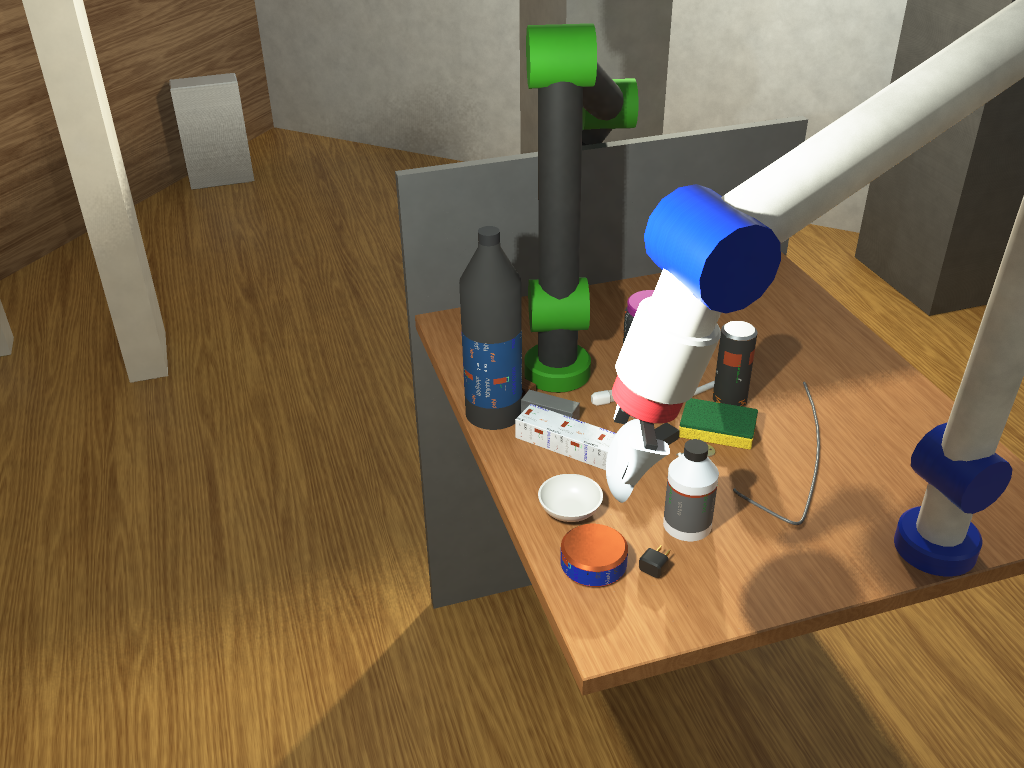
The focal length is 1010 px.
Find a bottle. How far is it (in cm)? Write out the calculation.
Pixel: (491, 335)
Edge pixels: (461, 328), (521, 327)
Span in pixels = √((521 − 461)² + (328 − 327)²) = 60 px
Physical span ≈ 8.6 cm
Depth = focal length × physical span ÷ span in pixels = 1010 × 8.6 ÷ 60 = 144.8 cm
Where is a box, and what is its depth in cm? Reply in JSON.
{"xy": [564, 435], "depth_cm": 145.6}
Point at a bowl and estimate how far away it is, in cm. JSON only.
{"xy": [620, 460], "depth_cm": 93.8}
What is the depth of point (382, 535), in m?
2.431
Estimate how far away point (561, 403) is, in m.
1.522
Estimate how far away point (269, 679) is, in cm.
208.7
